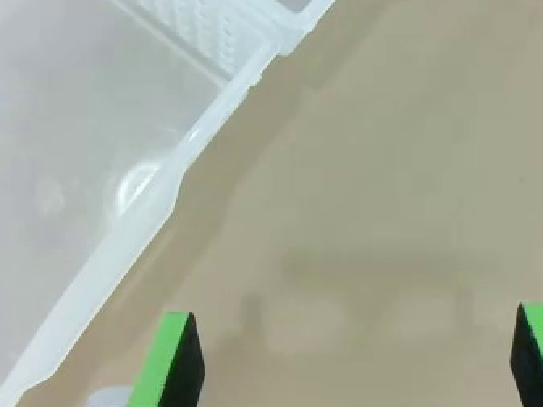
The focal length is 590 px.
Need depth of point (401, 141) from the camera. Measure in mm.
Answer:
266 millimetres.
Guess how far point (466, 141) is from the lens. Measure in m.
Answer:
0.267 metres.
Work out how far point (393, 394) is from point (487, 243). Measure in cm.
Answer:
8.4 centimetres.
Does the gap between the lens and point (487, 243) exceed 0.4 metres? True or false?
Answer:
False.
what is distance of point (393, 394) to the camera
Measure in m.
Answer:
0.260 metres.
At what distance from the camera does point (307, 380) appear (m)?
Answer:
0.260 metres.
